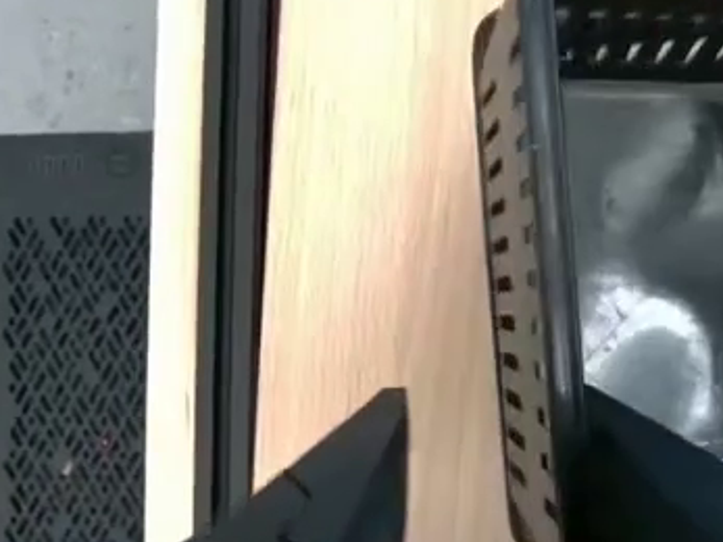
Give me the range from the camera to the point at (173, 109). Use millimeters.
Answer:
251 millimeters
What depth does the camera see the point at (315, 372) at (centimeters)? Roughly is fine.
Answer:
22 centimeters
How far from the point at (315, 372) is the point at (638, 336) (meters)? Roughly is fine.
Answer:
0.10 meters
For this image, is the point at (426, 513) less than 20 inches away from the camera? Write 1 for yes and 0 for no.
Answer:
1
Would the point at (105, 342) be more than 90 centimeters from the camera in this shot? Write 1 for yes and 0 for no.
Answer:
0
